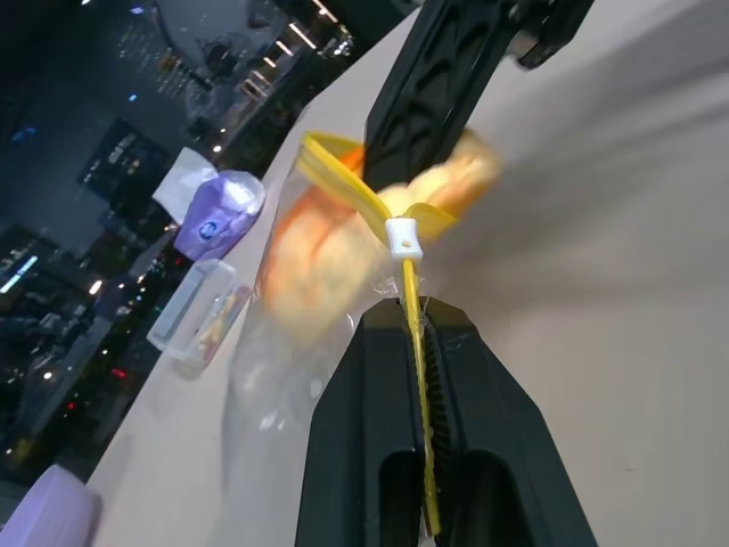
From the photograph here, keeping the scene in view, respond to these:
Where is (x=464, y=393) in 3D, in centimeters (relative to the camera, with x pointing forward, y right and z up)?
(6.6, 1.4, -1.7)

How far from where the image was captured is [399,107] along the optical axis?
13.6 cm

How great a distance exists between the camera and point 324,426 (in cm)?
6.5

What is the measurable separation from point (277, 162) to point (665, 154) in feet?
2.08

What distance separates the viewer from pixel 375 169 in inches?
5.48

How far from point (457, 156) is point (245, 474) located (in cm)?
22.4

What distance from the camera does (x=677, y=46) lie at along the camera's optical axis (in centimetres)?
19.3

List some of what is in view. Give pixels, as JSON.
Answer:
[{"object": "single clear plastic bag", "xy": [272, 376]}]

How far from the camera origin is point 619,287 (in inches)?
5.92

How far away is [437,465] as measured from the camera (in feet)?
0.22

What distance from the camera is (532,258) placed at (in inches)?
7.40

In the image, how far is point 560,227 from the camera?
0.19 m

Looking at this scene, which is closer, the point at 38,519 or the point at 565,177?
the point at 565,177

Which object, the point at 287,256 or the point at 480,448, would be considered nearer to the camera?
the point at 480,448

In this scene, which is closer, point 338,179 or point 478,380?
point 478,380

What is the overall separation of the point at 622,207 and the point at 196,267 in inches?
19.82

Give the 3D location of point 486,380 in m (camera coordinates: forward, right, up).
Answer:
(0.069, 0.019, -0.016)
